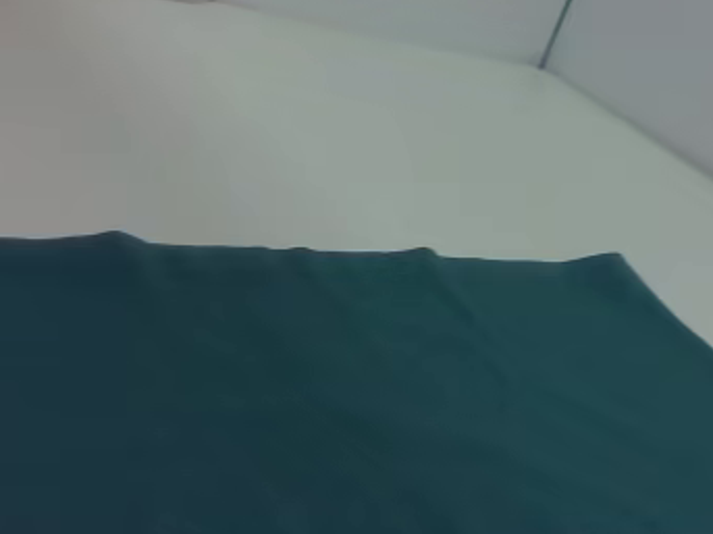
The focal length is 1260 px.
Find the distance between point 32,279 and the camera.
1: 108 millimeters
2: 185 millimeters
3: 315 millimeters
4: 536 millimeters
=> 4
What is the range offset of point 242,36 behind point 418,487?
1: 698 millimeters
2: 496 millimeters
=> 2
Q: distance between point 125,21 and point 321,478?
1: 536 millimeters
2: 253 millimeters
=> 1
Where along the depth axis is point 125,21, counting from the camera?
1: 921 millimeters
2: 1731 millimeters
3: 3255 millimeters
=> 1
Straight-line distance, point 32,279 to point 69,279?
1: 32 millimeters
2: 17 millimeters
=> 2
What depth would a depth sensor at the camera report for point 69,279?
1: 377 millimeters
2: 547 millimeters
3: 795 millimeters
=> 2
